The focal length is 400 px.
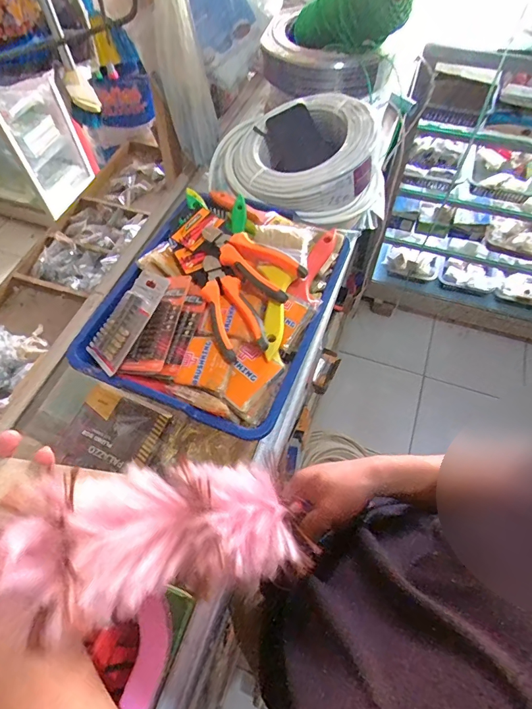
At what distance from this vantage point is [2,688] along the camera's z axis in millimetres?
226

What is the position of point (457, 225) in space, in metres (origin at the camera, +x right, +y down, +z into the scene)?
(0.774, -0.519, 1.598)

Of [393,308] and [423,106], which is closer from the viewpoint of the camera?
[423,106]

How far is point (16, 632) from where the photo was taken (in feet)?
0.77

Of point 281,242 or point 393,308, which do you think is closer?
point 281,242

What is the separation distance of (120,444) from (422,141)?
1463 mm

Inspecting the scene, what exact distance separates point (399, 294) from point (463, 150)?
2.344 ft

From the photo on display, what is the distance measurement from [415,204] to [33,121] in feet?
6.58

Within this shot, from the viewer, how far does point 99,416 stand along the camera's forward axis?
2.241 ft

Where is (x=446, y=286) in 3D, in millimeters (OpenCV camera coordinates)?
(853, -322, 1871)

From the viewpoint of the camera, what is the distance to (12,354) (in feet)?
3.21

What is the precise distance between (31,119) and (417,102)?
1.95 meters

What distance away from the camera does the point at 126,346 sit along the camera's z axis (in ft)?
1.49

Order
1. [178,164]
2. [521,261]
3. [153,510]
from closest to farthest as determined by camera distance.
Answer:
[153,510] → [178,164] → [521,261]

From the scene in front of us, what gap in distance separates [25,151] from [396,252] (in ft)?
6.49

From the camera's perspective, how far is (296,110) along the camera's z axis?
2.360ft

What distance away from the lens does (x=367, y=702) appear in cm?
18.7

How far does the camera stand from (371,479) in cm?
40.4

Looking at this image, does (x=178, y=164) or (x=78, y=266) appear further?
(x=78, y=266)

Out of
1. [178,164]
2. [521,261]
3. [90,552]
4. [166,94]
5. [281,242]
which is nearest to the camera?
[90,552]

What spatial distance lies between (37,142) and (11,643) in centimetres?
256.0

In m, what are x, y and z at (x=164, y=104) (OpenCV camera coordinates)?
(-0.181, -0.447, 0.709)

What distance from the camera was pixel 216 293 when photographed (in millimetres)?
473
